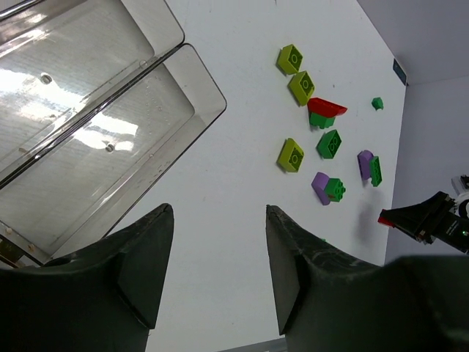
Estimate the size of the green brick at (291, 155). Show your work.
Actual span ≈ 4.6 cm
Edges: (285, 170), (296, 144)
Apparent span = √((296 − 285)² + (170 − 144)²) = 28 px
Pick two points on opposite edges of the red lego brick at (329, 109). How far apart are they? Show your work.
Actual span ≈ 6.4 cm
Edges: (307, 104), (344, 113)
Apparent span = √((344 − 307)² + (113 − 104)²) = 38 px
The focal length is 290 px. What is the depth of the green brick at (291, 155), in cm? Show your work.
Distance from the camera = focal length × actual span ÷ apparent span = 290 × 4.6 ÷ 28 = 47.6 cm
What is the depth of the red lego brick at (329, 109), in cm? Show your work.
Distance from the camera = focal length × actual span ÷ apparent span = 290 × 6.4 ÷ 38 = 48.8 cm
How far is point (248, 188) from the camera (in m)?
0.42
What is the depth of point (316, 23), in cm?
52.3
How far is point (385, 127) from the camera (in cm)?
75.4
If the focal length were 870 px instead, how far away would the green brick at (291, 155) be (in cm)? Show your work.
Distance from the camera = focal length × actual span ÷ apparent span = 870 × 4.6 ÷ 28 = 142.9 cm
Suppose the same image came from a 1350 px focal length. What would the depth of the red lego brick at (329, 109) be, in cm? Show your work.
Distance from the camera = focal length × actual span ÷ apparent span = 1350 × 6.4 ÷ 38 = 227.4 cm
